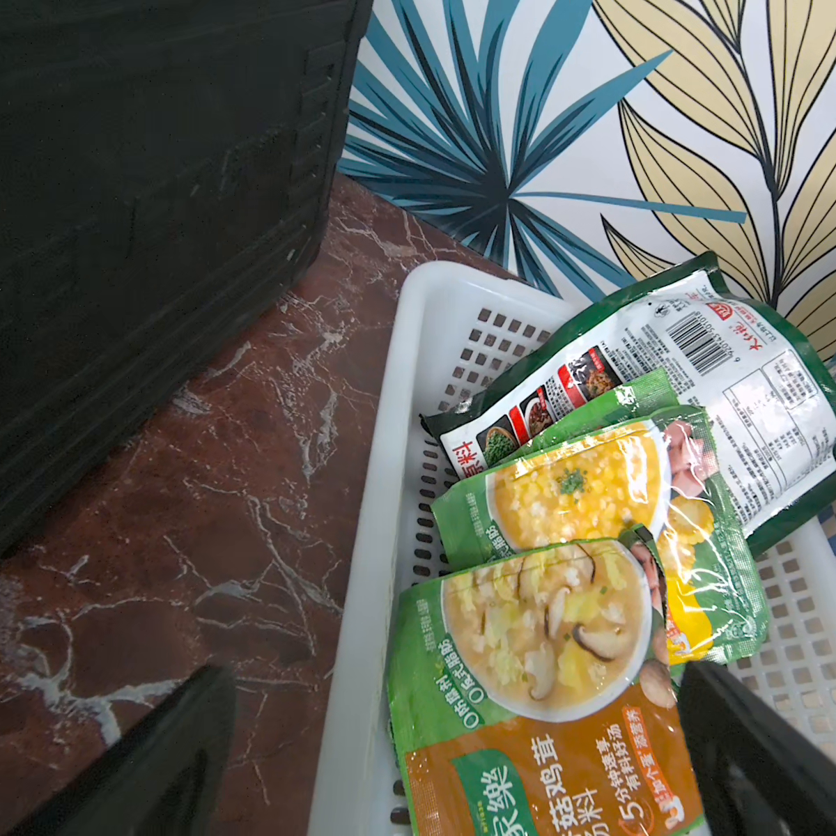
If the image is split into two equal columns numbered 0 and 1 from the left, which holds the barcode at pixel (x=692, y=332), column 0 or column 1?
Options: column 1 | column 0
column 1
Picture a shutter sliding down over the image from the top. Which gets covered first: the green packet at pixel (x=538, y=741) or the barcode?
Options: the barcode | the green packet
the barcode
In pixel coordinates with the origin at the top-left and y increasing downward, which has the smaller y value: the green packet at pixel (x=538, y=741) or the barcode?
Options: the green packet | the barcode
the barcode
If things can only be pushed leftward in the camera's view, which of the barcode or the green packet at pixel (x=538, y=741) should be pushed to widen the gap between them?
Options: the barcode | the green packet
the green packet
